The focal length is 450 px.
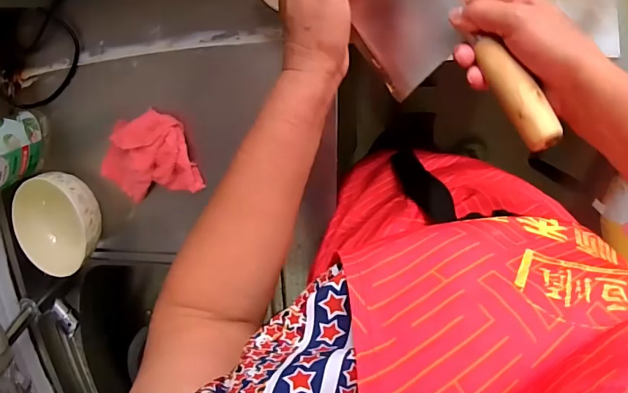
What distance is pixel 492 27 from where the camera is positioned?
0.263 meters

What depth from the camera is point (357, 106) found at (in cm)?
125.6

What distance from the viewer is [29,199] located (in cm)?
55.4

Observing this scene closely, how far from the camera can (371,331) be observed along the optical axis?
19.7cm

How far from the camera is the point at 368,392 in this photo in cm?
17.0

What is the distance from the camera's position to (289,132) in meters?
0.326

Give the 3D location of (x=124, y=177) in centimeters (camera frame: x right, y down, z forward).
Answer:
(-24.8, -3.1, 55.3)

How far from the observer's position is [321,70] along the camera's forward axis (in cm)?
32.0

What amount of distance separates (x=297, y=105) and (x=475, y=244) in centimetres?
16.2

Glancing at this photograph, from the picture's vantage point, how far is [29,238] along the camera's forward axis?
0.560 metres

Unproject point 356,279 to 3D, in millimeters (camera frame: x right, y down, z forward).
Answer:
(21, 42, 226)

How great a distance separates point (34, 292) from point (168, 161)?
33.8 cm

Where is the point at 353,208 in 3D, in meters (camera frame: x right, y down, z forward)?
(0.047, 0.014, 0.535)

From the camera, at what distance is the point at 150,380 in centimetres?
25.1
